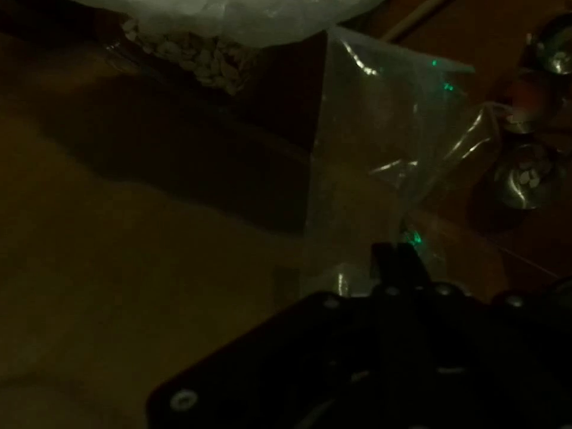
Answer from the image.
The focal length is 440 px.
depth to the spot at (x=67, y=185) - 36.0 cm
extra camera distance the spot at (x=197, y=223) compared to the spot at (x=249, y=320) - 5.3 cm
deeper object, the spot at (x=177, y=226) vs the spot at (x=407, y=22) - the spot at (x=407, y=22)
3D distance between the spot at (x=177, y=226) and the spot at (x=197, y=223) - 1.9 cm
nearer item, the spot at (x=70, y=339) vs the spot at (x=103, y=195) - the spot at (x=70, y=339)
